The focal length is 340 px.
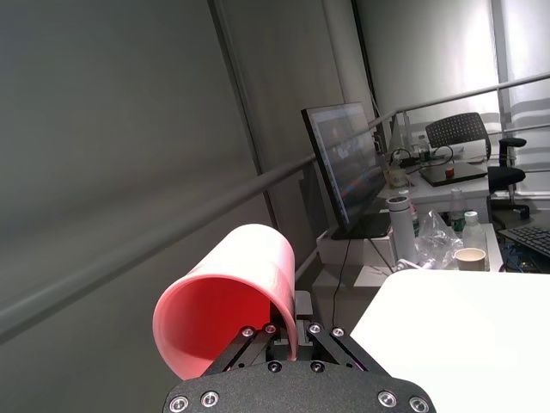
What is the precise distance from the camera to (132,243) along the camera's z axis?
0.59 meters

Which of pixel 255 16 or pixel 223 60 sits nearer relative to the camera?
pixel 223 60

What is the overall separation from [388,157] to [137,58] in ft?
5.31

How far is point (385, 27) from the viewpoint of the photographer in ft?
9.92

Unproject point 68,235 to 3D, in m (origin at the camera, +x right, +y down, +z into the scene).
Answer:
(-0.422, 0.061, 0.692)

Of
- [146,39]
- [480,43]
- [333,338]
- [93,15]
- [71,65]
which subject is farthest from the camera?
[480,43]

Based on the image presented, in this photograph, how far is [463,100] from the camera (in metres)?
2.88

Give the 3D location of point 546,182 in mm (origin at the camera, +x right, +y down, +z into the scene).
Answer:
(2251, -190, 2740)

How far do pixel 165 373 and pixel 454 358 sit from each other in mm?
692

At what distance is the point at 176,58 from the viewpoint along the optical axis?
1019 mm

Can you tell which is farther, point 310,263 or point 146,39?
point 310,263

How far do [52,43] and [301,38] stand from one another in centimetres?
145.5

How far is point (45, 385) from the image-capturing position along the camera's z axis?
62.2 cm

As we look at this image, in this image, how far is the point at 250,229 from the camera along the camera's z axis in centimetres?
20.9

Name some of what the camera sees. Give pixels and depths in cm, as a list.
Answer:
- cup (228, 296): 20.8 cm
- monitor (343, 168): 105.6 cm

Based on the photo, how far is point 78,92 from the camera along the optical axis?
29.25 inches

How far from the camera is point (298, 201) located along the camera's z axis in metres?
1.61

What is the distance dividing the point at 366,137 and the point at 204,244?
2.750 ft
